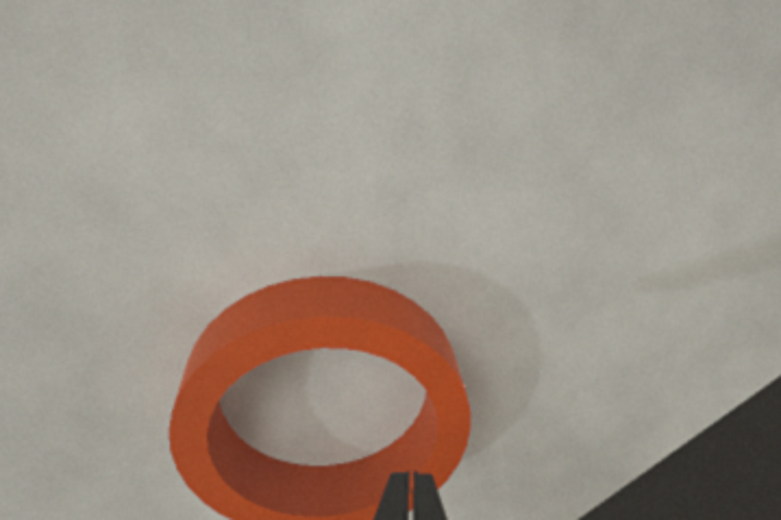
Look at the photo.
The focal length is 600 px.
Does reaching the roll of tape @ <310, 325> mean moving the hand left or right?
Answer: left
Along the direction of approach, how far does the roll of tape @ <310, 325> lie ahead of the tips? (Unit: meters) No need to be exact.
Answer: 0.04
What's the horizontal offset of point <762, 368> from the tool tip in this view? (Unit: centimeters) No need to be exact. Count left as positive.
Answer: -14
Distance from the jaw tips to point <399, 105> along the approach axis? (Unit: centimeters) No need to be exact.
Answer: 6
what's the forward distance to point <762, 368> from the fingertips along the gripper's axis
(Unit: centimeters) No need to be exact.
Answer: 10
